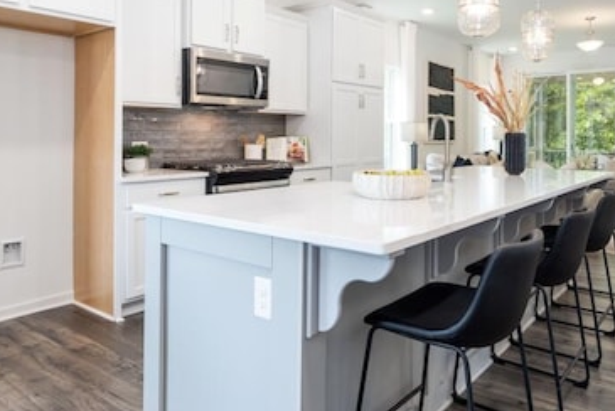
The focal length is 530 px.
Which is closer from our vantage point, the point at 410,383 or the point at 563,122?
the point at 410,383

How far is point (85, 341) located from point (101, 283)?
483 millimetres

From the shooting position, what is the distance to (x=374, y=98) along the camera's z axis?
18.0 feet

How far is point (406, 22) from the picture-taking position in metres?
6.75

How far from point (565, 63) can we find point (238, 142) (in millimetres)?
6816

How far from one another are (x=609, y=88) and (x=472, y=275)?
7.88 meters

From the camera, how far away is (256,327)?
67.7 inches

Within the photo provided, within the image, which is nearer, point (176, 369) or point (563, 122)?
point (176, 369)

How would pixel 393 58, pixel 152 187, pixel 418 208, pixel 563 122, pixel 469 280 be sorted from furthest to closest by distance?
pixel 563 122 > pixel 393 58 > pixel 152 187 > pixel 469 280 > pixel 418 208

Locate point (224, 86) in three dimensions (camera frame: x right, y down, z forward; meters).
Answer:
(-0.62, -0.93, 4.11)

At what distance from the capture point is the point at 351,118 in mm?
5161

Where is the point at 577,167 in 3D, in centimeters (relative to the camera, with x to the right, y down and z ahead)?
(360, -50, 667)

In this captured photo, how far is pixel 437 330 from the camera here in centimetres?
154

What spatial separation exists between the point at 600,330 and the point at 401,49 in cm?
470

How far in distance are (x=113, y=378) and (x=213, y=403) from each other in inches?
41.0

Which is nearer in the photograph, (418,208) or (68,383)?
(418,208)

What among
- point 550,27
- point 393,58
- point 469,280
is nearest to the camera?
point 469,280

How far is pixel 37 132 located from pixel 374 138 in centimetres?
308

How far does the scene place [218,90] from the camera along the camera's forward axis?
4.06 meters

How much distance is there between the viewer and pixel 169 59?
3861 mm

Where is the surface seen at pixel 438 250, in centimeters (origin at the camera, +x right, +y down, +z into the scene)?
(54, 18, 214)

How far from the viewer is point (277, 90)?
477 centimetres

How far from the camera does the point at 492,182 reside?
2887mm
